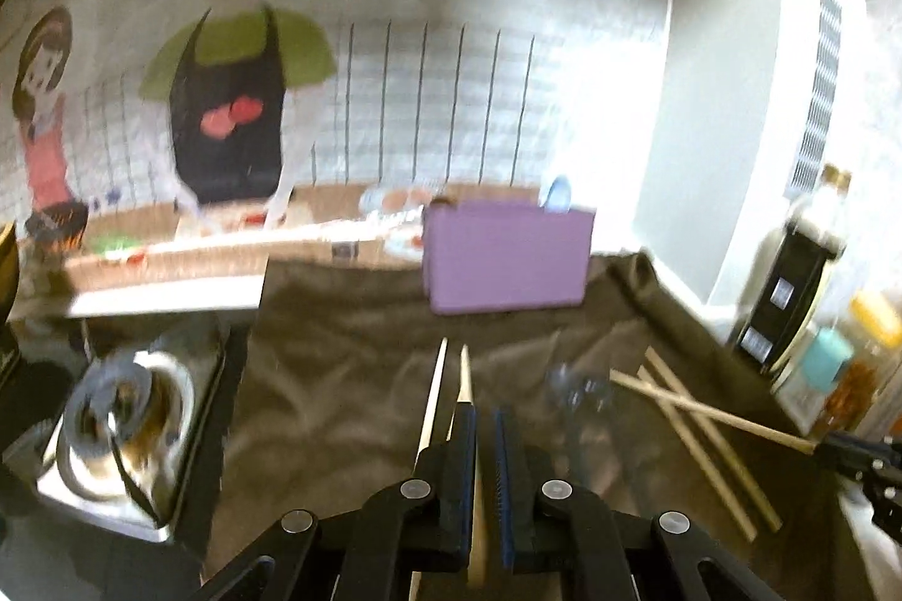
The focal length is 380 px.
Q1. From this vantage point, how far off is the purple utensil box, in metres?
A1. In this image, the depth of the purple utensil box is roughly 0.385 m.

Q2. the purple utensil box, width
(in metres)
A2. The breadth of the purple utensil box is about 0.116 m.

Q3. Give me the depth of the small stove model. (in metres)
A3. In camera coordinates, the small stove model has a depth of 0.262 m.

